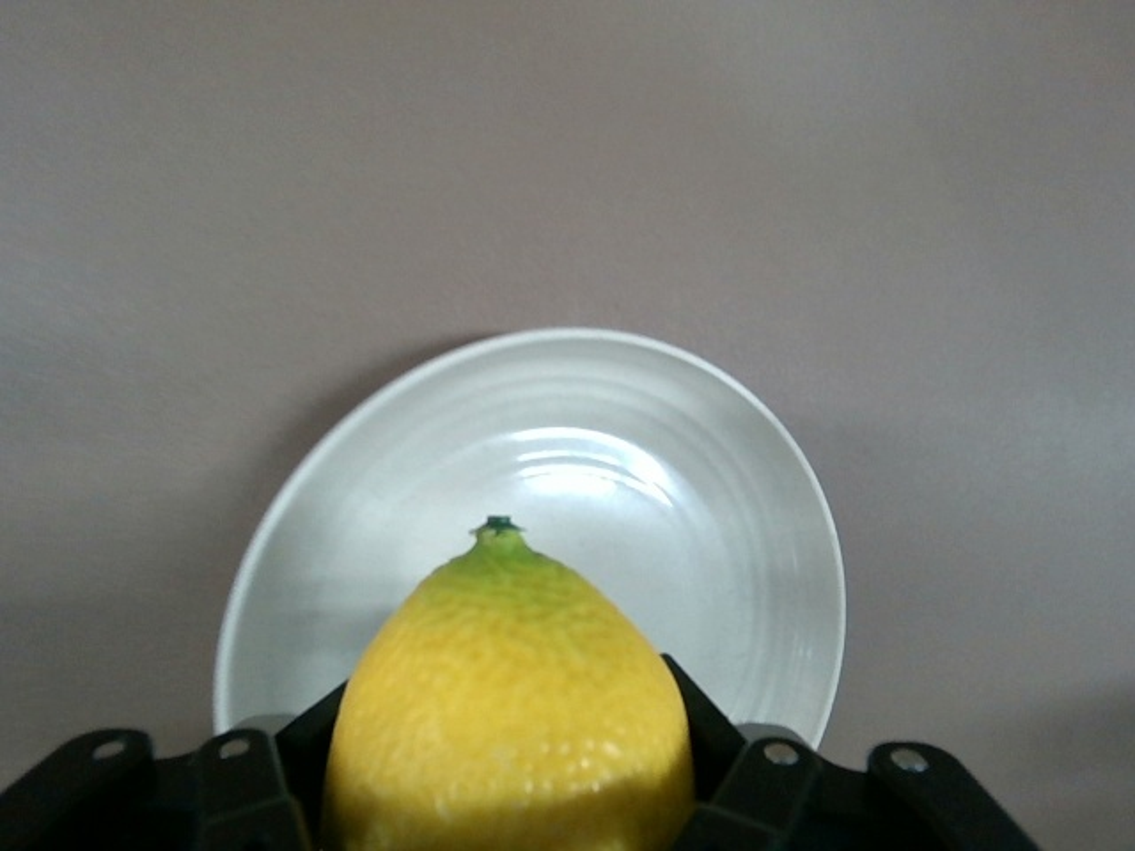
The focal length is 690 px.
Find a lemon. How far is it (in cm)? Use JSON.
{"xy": [509, 718], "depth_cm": 10.0}
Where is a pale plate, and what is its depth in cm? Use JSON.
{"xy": [641, 468], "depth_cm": 22.0}
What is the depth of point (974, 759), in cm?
30.1
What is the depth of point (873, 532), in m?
0.273
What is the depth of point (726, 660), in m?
0.238
